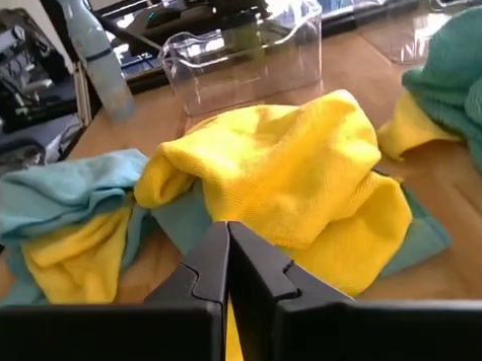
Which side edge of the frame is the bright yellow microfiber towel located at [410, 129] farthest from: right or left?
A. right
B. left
B. left

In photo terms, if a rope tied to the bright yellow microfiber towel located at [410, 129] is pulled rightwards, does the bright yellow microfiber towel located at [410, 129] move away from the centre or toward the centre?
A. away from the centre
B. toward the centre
A. away from the centre

